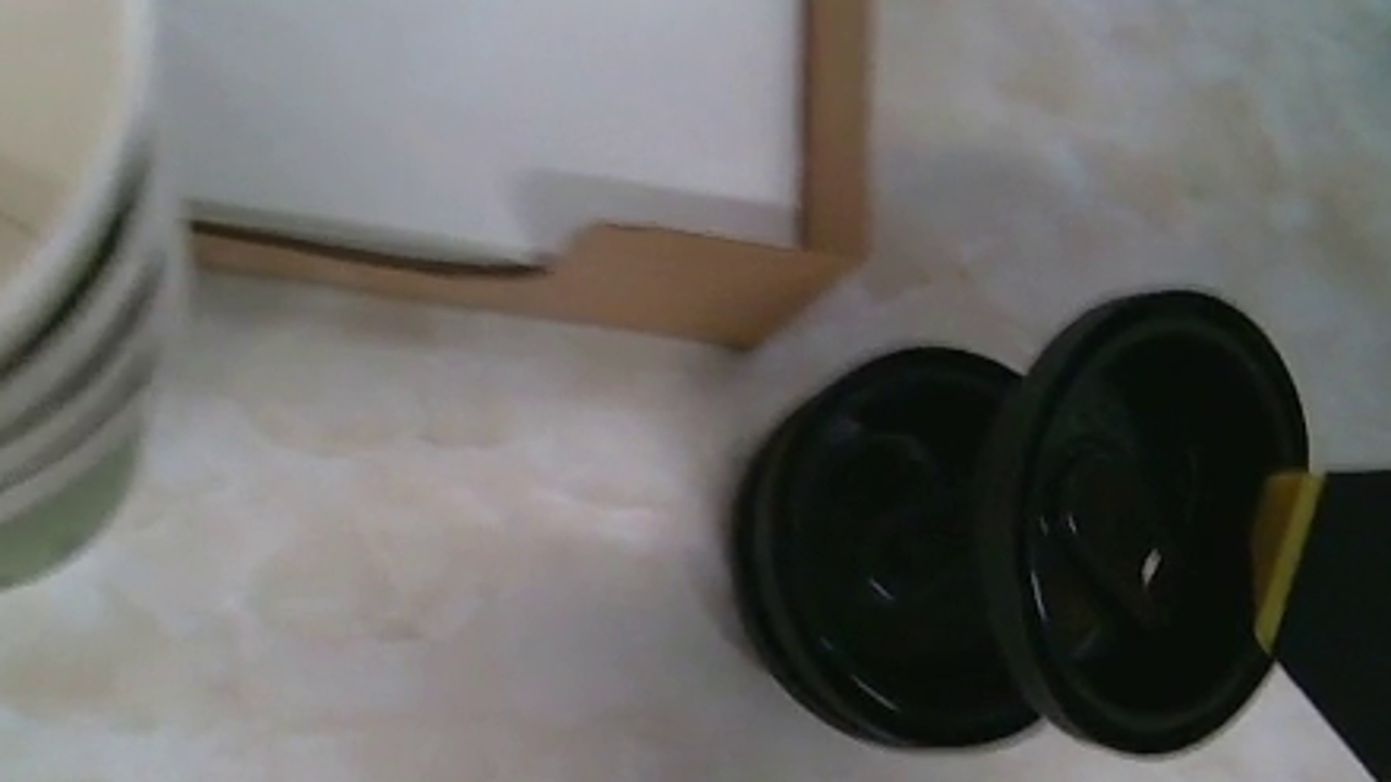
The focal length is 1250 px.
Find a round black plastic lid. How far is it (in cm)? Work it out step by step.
Pixel: (1143, 433)
Opposite edges: (1095, 743), (1173, 293)
Size in pixels = √((1173 - 1095)² + (743 - 293)²) = 457 px
Actual size ≈ 8.7 cm
Depth = focal length × actual size / size in pixels = 1250 × 8.7 / 457 = 23.8 cm
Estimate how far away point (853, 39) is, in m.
0.278
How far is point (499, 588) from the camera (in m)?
0.278
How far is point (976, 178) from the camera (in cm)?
34.1
